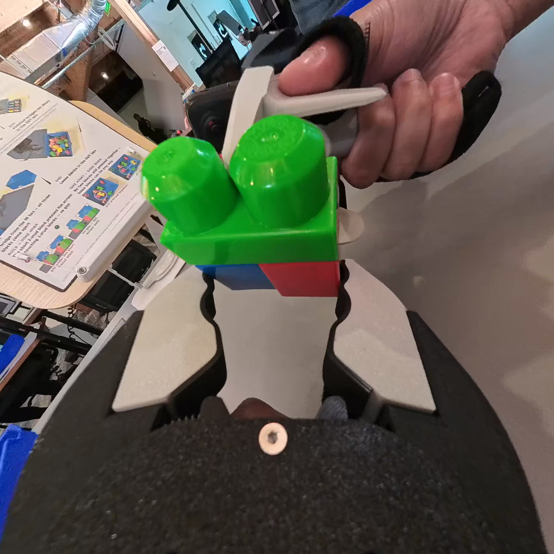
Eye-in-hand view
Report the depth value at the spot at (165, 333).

7.9 cm

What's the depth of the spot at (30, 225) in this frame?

36.3 cm

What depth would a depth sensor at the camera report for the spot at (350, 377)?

6.5 cm

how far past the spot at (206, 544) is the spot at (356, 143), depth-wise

9.9 cm

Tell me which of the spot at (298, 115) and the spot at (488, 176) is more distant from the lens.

The spot at (488, 176)

